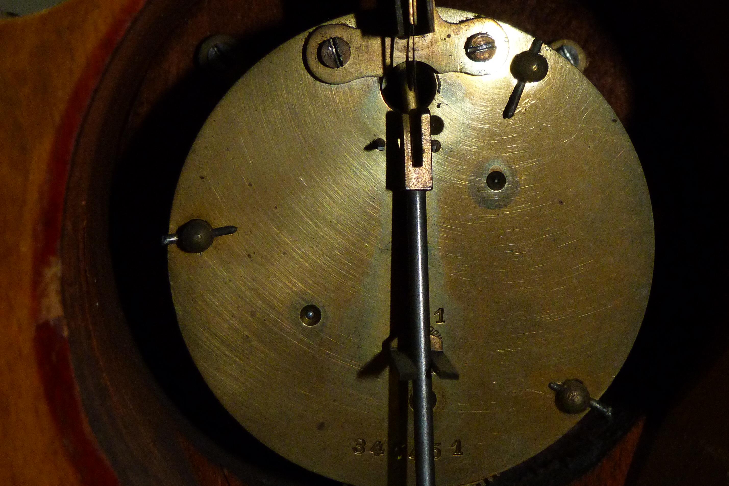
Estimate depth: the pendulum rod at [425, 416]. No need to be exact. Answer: 32 centimetres
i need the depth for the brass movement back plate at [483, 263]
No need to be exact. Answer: 33 centimetres
